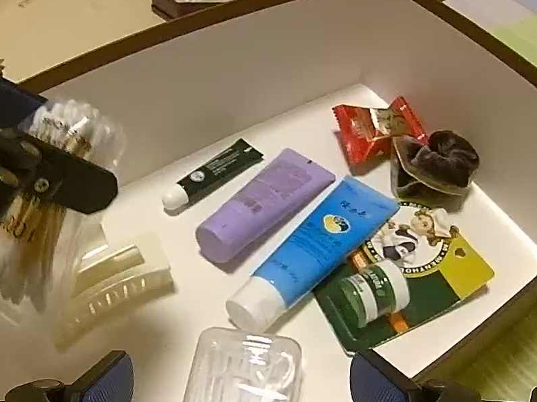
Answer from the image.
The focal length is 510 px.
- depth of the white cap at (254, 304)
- 28.1 centimetres
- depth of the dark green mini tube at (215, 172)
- 36.1 centimetres
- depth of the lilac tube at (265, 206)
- 32.7 centimetres
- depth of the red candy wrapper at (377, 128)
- 35.6 centimetres
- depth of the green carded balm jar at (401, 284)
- 28.0 centimetres
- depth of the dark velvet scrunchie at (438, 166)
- 32.2 centimetres
